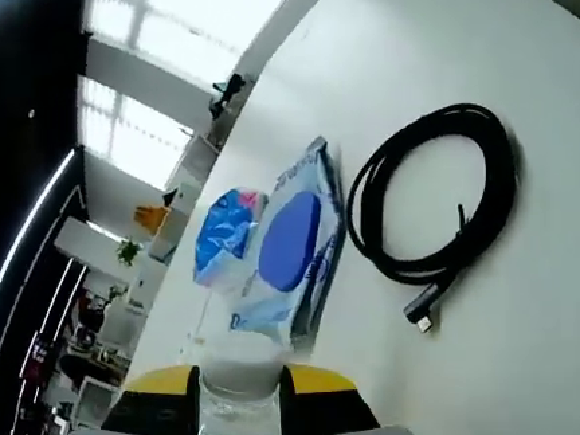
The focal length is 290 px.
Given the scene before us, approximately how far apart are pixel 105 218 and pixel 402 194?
589.5 centimetres

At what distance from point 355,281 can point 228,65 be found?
2.752 meters

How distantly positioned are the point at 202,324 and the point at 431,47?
49.8 cm

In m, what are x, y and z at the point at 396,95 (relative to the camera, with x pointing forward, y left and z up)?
(0.271, -0.118, 0.130)

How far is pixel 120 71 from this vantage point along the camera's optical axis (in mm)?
2541

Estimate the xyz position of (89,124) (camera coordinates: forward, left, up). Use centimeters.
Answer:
(337.3, 298.8, 150.1)

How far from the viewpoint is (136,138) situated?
3.518 metres

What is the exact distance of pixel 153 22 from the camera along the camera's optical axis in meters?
2.031

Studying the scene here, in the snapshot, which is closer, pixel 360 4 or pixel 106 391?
pixel 360 4

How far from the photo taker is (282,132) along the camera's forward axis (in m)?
0.565

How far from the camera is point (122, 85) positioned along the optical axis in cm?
271.1

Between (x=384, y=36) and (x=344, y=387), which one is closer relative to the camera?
(x=344, y=387)

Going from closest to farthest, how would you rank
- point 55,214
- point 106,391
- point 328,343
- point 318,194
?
point 328,343
point 318,194
point 106,391
point 55,214

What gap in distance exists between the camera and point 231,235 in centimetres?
36.4

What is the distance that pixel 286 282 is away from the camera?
0.838 feet

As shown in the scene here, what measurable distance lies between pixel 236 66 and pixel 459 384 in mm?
2782

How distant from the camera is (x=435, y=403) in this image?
106 millimetres

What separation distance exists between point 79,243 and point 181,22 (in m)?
4.112

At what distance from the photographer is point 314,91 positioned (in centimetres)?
51.6

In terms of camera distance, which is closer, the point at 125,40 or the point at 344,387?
the point at 344,387

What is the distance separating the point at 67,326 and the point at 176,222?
298.6 centimetres

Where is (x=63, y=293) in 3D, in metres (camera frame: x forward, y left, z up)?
(3.659, 3.898, -1.307)

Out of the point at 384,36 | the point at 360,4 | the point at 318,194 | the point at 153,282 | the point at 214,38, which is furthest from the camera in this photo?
the point at 153,282
